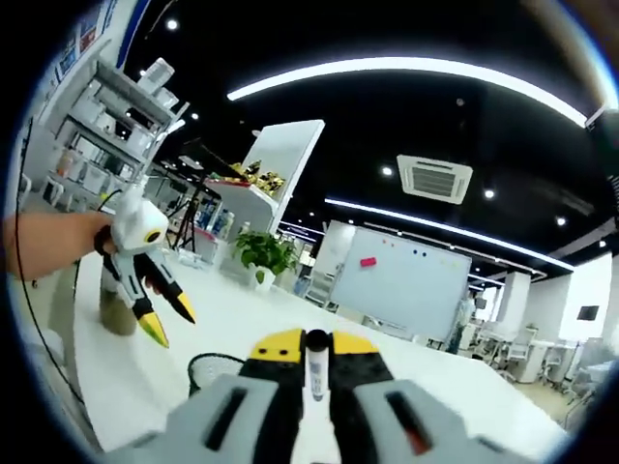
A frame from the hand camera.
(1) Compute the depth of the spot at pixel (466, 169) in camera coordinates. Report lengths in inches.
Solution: roughly 69.8 inches
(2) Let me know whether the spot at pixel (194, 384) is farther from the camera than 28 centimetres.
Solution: no
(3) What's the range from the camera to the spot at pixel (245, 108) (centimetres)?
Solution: roughly 279.8 centimetres
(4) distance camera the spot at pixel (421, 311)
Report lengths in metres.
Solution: roughly 1.140 metres
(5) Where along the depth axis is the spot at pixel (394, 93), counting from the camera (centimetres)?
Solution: roughly 176.6 centimetres
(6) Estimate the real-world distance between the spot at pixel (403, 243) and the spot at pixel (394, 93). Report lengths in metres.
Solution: roughly 1.697 metres
